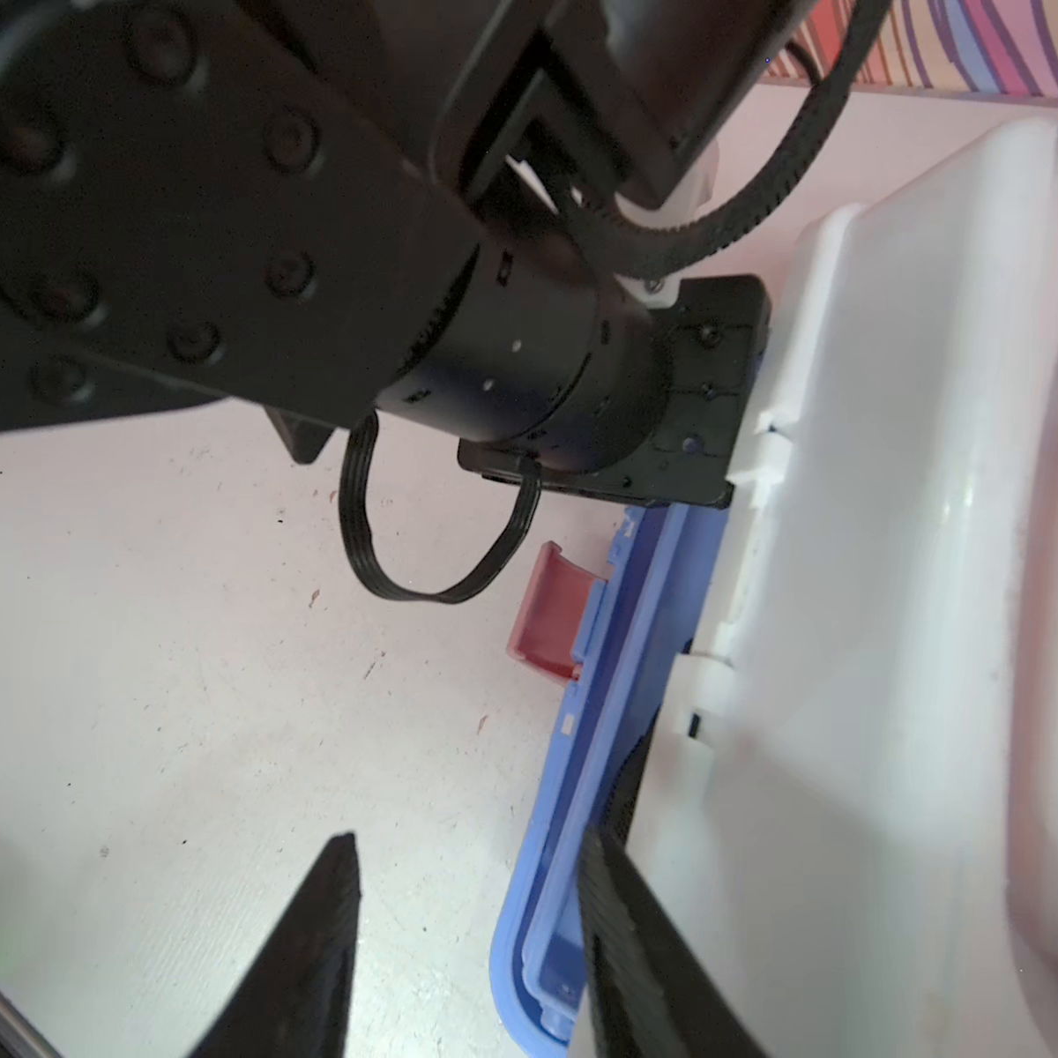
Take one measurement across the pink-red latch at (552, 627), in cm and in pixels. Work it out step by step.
Physical size ≈ 4.3 cm
Opposite edges: (538, 670), (574, 563)
Size in pixels = √((574 - 538)² + (670 - 563)²) = 113 px
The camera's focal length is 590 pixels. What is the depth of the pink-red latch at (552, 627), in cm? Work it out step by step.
Depth = focal length × physical size / size in pixels = 590 × 4.3 / 113 = 22.5 cm
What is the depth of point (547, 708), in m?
0.296
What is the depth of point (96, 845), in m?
0.320
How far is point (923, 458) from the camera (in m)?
0.111
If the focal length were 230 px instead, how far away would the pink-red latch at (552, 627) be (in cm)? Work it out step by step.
Depth = focal length × physical size / size in pixels = 230 × 4.3 / 113 = 8.8 cm
